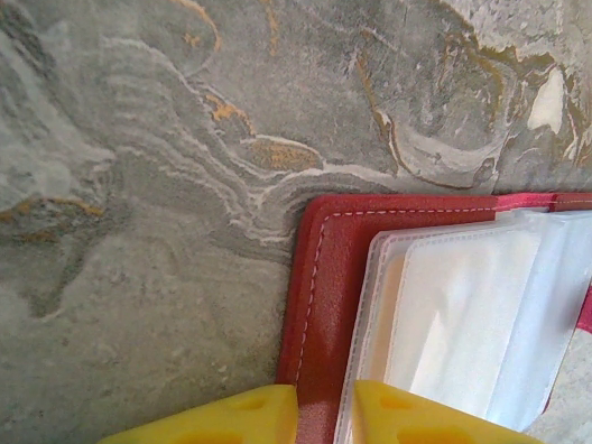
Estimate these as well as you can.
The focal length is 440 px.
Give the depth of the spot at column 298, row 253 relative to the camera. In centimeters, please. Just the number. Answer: 8.2
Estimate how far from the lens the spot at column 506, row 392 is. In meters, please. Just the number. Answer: 0.151
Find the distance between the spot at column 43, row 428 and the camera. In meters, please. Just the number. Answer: 0.063
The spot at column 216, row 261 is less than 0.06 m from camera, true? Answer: no
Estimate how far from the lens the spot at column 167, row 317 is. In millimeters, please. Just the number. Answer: 71
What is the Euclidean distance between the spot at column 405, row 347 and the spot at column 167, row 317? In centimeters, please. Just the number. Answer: 5.3
